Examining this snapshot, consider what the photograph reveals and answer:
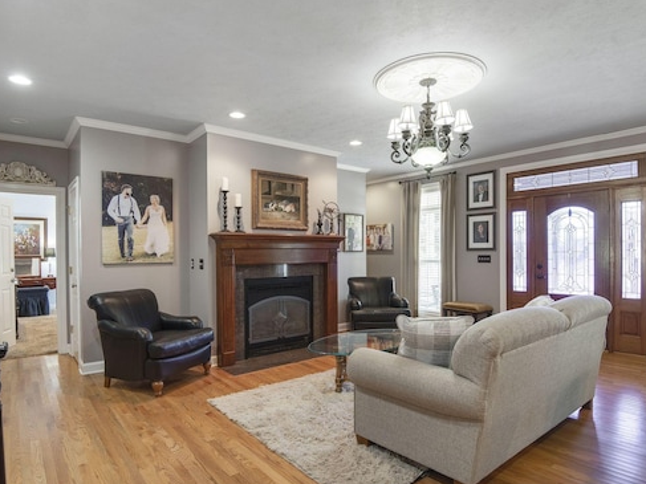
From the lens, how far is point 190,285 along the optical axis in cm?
491

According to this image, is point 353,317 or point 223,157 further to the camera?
point 353,317

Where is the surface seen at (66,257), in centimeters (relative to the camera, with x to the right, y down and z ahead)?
(-321, 20, 505)

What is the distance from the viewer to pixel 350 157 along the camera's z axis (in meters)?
6.03

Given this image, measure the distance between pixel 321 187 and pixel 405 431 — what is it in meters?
3.87

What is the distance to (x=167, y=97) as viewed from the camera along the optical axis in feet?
12.1

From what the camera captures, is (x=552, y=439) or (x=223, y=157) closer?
(x=552, y=439)

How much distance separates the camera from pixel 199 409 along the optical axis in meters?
3.25

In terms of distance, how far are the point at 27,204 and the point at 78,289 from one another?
6.71 metres

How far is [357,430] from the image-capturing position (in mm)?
2551

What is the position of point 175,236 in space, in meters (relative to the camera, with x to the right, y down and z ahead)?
(-1.76, -0.06, 4.83)

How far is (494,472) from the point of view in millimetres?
2283

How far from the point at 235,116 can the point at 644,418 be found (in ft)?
14.4

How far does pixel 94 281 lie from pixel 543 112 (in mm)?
4963

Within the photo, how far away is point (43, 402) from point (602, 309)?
4.50 metres

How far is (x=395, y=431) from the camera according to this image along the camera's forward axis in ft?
7.55

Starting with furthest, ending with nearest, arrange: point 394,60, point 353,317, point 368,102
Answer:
point 353,317
point 368,102
point 394,60

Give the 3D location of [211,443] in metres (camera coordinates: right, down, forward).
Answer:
(-0.75, 1.35, 2.66)

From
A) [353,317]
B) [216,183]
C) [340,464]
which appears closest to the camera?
[340,464]

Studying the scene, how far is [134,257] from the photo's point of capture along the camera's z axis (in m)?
4.49

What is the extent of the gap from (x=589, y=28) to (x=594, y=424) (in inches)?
107

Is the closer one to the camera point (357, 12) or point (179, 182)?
point (357, 12)

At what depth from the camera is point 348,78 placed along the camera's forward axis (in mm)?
3312
